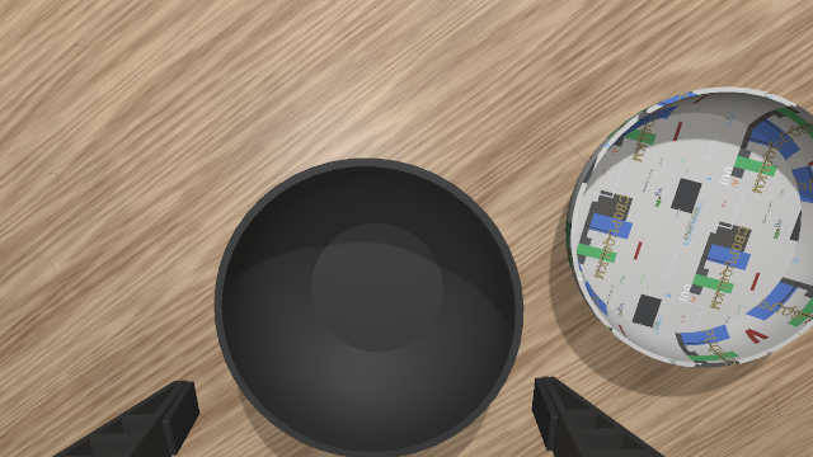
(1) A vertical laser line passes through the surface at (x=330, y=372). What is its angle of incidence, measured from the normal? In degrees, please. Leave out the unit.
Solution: 39
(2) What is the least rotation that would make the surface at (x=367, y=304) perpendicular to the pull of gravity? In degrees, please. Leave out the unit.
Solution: 0
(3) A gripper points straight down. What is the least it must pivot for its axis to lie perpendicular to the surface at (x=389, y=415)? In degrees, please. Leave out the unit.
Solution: 61
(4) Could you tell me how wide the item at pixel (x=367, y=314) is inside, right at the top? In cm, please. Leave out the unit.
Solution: 11
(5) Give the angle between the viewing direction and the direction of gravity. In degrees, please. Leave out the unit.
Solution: 8
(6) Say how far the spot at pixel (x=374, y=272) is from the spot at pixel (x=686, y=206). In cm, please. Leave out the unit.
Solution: 13
